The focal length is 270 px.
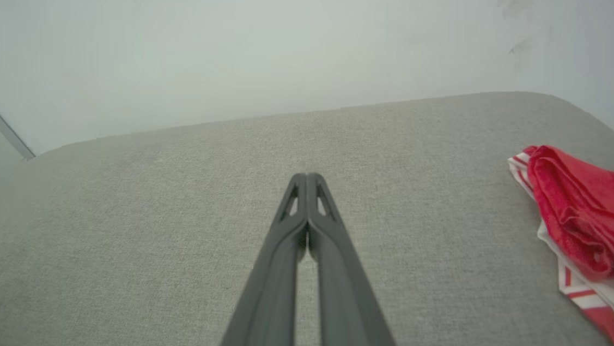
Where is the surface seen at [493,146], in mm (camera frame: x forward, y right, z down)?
(315, 223, -32)

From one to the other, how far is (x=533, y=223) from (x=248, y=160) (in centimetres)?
32.2

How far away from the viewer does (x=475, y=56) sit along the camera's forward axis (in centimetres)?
54.8

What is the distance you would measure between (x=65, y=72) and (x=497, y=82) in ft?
3.562

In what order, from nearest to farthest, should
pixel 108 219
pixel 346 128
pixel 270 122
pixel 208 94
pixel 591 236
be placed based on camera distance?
pixel 591 236, pixel 108 219, pixel 346 128, pixel 270 122, pixel 208 94

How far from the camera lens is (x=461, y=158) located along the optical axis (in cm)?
30.6

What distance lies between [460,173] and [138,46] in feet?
2.393

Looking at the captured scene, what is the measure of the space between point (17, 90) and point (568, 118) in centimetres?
129.8

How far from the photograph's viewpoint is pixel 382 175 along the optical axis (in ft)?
0.994

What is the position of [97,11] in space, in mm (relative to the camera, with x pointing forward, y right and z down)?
(581, -485, -375)

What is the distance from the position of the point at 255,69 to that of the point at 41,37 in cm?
57.1

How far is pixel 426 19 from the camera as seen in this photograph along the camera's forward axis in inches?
20.45

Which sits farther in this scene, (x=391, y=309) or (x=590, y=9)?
(x=590, y=9)

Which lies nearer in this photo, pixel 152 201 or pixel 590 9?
pixel 152 201

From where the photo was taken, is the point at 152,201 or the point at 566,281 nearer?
the point at 566,281

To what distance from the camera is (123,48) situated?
2.056 feet

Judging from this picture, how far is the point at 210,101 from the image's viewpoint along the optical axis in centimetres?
68.5

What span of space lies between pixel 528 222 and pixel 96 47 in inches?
35.38

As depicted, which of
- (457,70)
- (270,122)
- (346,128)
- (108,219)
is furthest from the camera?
(457,70)

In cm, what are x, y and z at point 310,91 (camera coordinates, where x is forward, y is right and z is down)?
(63.7, 0.9, -19.7)

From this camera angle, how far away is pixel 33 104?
2.512 ft

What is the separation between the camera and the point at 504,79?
567mm

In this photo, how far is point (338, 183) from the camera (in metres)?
0.303
